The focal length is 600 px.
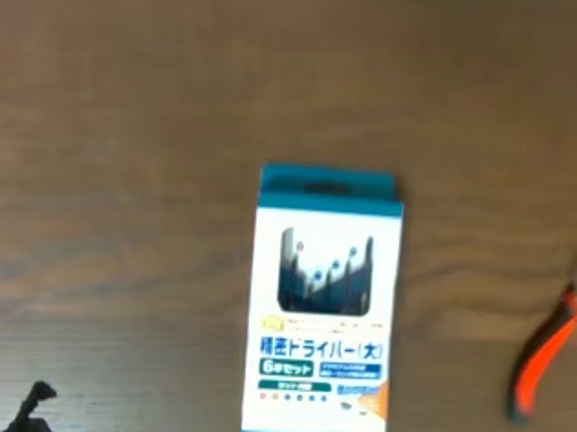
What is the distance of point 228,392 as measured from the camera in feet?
1.071

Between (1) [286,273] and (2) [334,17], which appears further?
(2) [334,17]

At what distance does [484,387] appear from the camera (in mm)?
332

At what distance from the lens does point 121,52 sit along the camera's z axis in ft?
1.093

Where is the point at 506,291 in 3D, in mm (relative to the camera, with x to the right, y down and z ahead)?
(127, 44, 335)

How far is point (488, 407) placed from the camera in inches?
13.06

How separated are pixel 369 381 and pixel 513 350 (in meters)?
0.094

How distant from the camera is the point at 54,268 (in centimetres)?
32.6

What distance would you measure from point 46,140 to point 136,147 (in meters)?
0.046

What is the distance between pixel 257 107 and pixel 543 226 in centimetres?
17.9

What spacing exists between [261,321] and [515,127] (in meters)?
0.184

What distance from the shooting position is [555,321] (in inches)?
13.21

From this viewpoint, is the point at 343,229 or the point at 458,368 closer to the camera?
the point at 343,229

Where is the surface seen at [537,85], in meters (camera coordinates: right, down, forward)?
(0.147, -0.077, 0.342)

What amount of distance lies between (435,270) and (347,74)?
122mm

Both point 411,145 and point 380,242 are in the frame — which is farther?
point 411,145

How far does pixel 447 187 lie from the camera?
33.7 cm

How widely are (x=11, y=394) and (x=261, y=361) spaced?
0.440 feet

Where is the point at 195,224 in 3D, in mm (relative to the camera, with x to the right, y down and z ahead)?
(-50, 5, 330)

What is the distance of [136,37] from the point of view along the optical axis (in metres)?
0.334

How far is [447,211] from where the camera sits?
0.336 m
